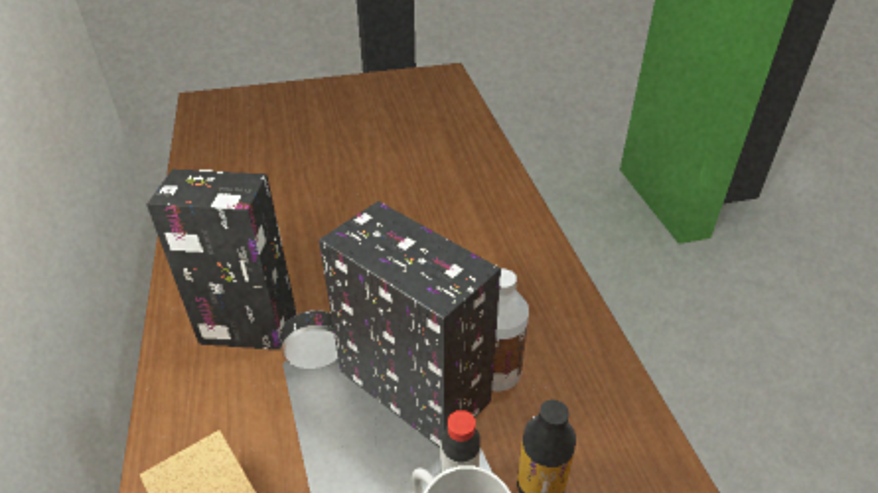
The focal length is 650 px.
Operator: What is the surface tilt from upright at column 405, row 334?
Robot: about 0 deg
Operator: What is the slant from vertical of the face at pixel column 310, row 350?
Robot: about 0 deg
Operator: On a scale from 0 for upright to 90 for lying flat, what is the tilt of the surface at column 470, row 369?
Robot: about 0 deg
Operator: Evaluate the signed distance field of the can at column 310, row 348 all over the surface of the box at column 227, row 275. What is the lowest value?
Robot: about 14 millimeters
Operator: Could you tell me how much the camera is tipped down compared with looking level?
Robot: about 41 deg
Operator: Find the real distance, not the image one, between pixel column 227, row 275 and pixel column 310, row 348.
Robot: about 144 millimeters
